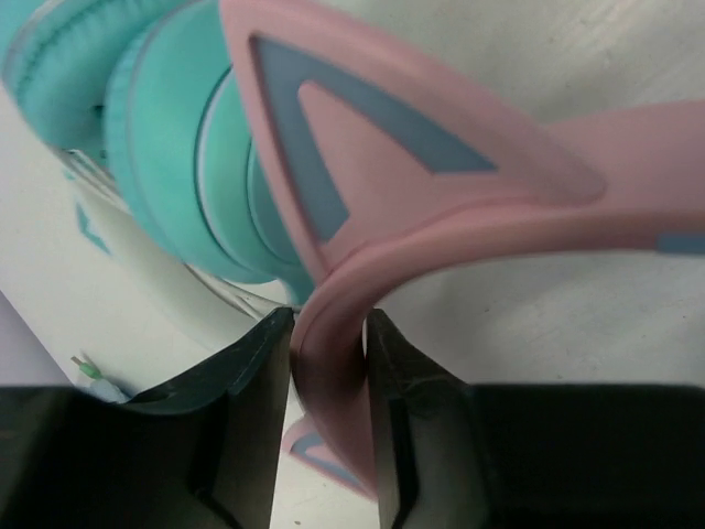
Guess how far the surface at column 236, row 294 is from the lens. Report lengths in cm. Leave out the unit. 23.9
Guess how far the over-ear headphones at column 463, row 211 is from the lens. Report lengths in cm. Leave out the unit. 7.8
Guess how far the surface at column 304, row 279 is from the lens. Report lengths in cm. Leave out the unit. 13.6
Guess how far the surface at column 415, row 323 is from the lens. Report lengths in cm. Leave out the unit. 18.1
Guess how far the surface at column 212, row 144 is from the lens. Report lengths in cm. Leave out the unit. 10.6
